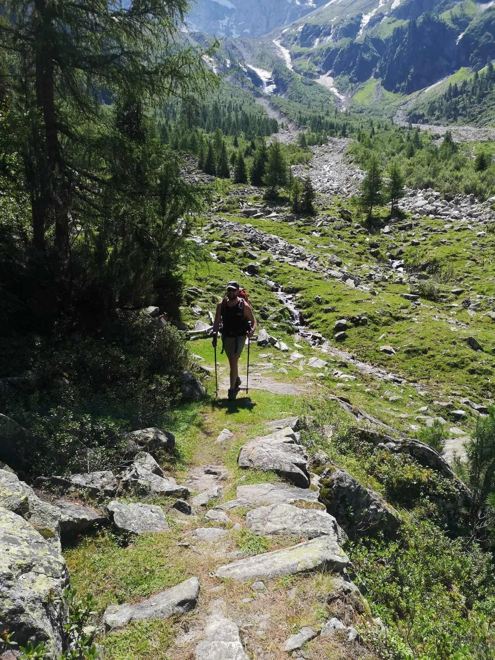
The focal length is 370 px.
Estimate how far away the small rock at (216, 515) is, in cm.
501.6
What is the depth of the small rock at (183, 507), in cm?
512.1
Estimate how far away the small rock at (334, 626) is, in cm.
318.8
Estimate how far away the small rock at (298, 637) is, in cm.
305.7
